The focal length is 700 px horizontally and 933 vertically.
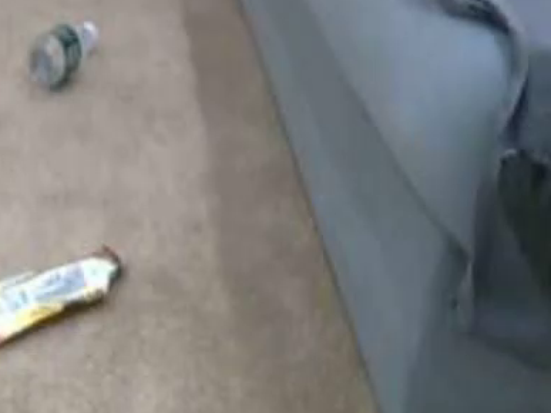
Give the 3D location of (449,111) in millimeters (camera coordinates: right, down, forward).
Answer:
(117, -50, 508)

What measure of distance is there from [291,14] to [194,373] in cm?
42.9

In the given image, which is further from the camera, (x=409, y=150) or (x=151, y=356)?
(x=151, y=356)

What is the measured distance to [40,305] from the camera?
0.672 m

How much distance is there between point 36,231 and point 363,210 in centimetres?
36.7

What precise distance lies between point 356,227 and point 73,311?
0.298 metres

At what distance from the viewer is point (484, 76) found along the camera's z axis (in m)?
0.486

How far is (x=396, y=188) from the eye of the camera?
24.60 inches

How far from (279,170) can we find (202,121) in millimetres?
142

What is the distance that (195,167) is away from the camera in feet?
3.094

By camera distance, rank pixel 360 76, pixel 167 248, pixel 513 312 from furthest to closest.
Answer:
pixel 167 248 > pixel 360 76 > pixel 513 312

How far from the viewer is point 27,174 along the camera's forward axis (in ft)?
2.805

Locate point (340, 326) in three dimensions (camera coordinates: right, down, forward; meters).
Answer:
(0.066, 0.095, 0.769)

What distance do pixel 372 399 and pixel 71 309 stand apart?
30.5 centimetres

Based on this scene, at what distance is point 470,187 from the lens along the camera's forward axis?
494mm

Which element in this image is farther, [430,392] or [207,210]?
[207,210]

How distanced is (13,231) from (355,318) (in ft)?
1.266

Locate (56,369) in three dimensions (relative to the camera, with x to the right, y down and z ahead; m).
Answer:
(-0.208, 0.116, 0.639)

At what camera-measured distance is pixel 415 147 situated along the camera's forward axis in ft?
1.784

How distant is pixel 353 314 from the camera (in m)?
0.741

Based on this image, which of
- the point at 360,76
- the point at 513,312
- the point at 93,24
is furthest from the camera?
the point at 93,24

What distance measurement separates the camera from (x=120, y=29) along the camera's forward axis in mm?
1230
